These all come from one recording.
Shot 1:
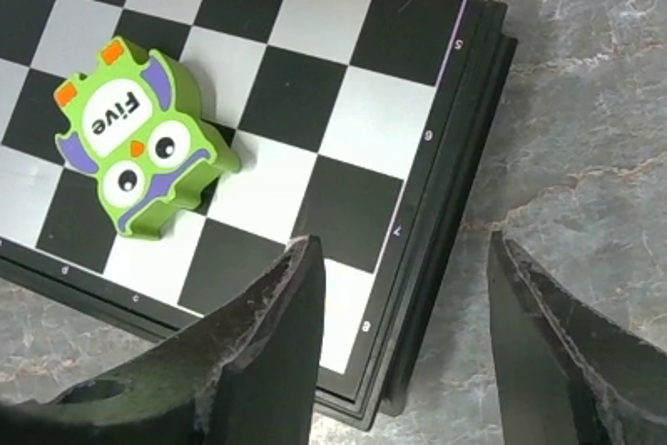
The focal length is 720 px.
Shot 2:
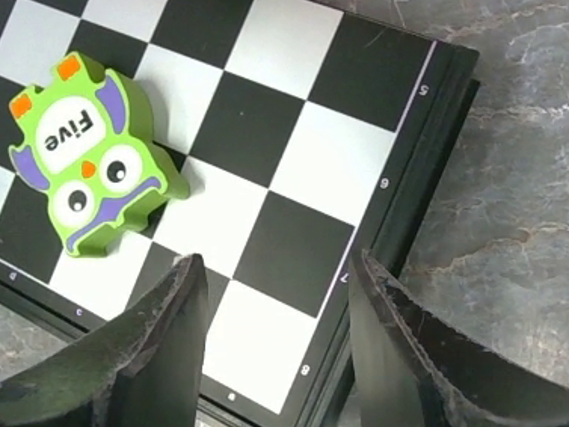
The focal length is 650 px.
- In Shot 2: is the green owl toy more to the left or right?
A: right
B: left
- B
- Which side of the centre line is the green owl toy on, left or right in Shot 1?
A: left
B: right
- A
